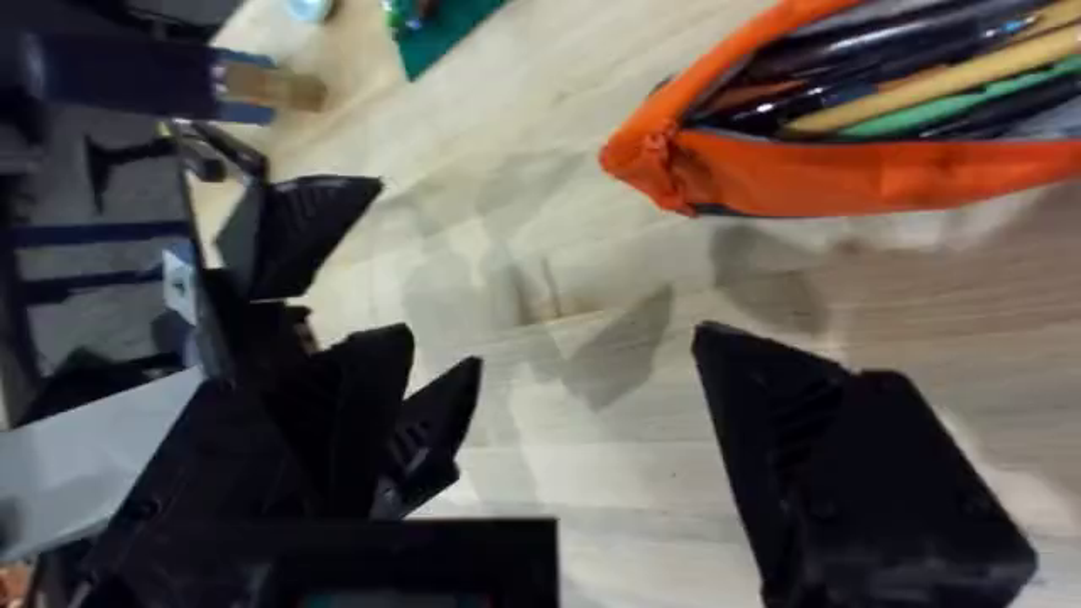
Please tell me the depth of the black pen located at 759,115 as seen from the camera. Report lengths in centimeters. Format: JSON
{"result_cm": 28.8}
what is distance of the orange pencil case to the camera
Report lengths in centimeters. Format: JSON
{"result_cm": 27.6}
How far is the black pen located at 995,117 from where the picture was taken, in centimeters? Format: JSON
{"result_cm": 24.2}
